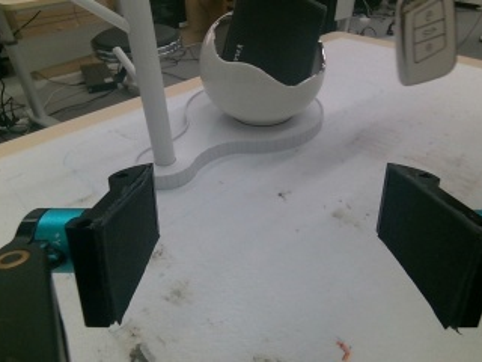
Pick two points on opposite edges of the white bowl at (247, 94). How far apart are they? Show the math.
Actual size: about 12.6 cm
Edges: (200, 56), (316, 94)
Apparent size = sqrt((316 - 200)^2 + (94 - 56)^2) = 122 px
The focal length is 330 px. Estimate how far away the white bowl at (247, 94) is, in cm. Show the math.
Depth = focal length * actual size / apparent size = 330 * 12.6 / 122 = 34.1 cm
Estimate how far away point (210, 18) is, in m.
2.747
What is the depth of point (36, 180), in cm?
31.5
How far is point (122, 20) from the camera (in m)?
0.232
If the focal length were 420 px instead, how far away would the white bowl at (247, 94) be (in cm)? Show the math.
Depth = focal length * actual size / apparent size = 420 * 12.6 / 122 = 43.4 cm
